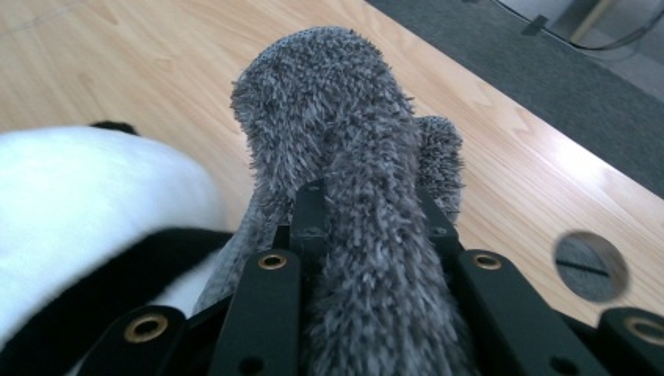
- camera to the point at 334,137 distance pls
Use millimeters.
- 96 mm
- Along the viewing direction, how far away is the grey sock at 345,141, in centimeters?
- 9.3 cm
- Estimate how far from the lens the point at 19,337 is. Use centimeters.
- 10.3 cm
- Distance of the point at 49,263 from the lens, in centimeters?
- 11.2 cm
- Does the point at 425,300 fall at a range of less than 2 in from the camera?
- Nope
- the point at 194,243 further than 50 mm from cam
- Yep
